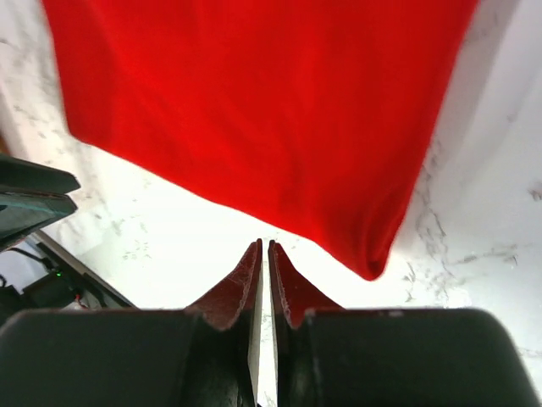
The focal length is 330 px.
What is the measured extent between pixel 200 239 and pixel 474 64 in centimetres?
20.6

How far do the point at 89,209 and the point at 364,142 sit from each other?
34.4 cm

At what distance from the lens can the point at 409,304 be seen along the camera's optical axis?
166mm

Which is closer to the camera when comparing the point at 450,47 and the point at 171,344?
the point at 171,344

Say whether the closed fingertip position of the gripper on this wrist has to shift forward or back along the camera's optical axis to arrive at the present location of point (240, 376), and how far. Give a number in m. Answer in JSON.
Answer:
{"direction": "back", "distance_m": 0.090}

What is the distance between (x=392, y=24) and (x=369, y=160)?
0.049 meters

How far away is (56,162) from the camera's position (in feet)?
1.197

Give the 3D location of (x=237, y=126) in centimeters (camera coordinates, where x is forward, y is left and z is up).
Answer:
(16.5, 1.6, 3.9)

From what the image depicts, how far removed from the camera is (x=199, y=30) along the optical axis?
0.148 meters

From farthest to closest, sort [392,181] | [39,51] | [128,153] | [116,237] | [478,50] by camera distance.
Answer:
[116,237] > [39,51] > [128,153] > [392,181] > [478,50]

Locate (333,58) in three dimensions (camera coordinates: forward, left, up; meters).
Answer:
(0.122, -0.024, 0.054)

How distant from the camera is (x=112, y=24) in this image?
171 millimetres

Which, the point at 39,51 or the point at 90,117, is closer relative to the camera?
the point at 90,117

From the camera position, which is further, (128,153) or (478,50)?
(128,153)

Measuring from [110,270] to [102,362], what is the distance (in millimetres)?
449

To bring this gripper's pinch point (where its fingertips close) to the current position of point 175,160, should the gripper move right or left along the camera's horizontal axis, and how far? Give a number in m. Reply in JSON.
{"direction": "left", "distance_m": 0.056}

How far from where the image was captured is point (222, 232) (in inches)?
9.23

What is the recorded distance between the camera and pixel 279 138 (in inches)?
6.11

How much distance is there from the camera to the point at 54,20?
0.666 feet

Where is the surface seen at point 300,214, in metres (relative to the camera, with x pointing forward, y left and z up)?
(0.169, -0.016, -0.005)

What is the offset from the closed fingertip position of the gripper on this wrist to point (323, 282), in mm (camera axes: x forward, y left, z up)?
(47, -34, -26)

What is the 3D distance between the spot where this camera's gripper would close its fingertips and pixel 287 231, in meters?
0.038

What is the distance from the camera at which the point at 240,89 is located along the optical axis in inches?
6.02

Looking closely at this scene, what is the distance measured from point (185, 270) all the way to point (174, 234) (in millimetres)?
39

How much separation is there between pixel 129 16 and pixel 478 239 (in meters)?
0.189

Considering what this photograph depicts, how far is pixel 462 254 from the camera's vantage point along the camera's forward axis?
0.137 m

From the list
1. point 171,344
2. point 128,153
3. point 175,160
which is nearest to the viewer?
point 171,344
